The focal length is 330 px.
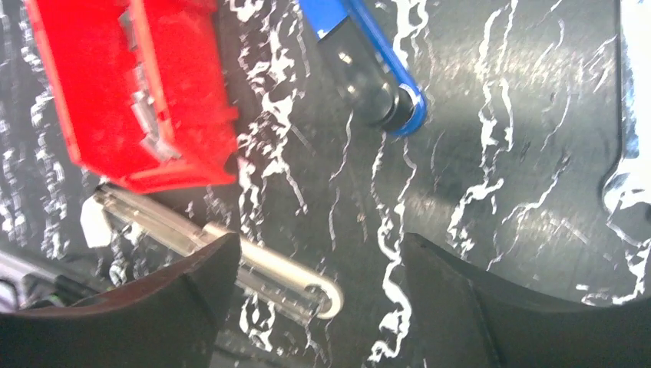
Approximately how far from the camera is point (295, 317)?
313mm

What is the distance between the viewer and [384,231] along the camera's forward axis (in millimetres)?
258

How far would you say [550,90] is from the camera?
19.6 centimetres

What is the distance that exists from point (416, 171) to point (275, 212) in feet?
0.42

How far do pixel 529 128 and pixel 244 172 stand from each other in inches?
8.79

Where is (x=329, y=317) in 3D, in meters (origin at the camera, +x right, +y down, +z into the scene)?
(0.003, 0.116, 0.297)

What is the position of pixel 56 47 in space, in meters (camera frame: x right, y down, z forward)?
(-0.214, -0.111, 0.261)

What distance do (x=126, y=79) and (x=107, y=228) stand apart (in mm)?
157

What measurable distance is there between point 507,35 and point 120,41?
1.071 ft

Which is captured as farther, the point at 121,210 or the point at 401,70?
the point at 121,210

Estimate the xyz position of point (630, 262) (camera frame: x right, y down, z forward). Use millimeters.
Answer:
(183, 45, 198)

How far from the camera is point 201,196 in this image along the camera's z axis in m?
0.33

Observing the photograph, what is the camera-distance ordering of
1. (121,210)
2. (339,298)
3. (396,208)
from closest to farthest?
(396,208), (339,298), (121,210)

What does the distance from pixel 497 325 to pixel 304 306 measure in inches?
10.26

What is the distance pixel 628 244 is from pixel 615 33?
122 millimetres

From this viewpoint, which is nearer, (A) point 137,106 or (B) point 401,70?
(B) point 401,70

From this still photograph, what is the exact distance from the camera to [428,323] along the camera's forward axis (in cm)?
10.8

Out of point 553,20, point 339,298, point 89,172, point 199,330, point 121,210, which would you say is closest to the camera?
point 199,330

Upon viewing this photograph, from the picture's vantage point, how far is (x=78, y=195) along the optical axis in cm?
41.7

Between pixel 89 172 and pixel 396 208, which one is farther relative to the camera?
pixel 89 172

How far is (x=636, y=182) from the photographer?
188mm

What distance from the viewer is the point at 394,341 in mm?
276

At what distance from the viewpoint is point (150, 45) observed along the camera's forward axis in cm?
21.4
